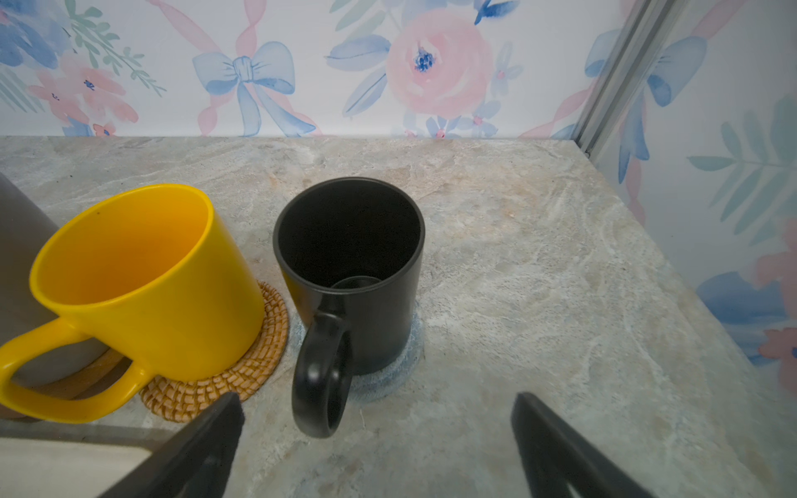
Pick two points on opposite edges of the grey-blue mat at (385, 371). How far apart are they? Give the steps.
Physical size: about 6.6 cm
Edges: (359, 402), (423, 330)
Size in pixels = sqrt((423 - 359)^2 + (402 - 330)^2) = 96 px
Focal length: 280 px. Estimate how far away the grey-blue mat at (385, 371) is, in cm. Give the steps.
Distance from the camera = focal length * physical size / size in pixels = 280 * 6.6 / 96 = 19.2 cm
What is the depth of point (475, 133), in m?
0.444
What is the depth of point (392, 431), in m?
0.177
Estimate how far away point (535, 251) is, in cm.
26.9
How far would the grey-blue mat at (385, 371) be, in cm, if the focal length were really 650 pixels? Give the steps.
Distance from the camera = focal length * physical size / size in pixels = 650 * 6.6 / 96 = 44.7 cm
